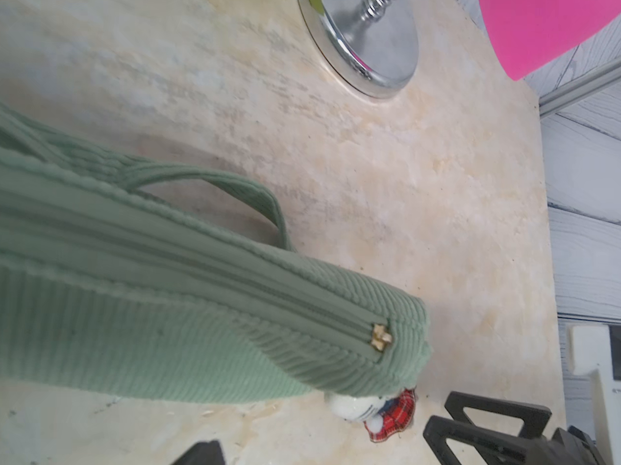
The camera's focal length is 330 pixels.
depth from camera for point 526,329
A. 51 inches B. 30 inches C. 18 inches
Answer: C
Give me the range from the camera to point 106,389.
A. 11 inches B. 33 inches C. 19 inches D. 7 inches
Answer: D
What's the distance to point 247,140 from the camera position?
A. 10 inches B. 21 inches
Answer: A
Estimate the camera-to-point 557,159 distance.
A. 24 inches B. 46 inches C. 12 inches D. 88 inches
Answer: A
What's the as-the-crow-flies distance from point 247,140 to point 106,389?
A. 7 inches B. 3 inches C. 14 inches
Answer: A
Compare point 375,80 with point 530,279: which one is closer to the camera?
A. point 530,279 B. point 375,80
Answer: B
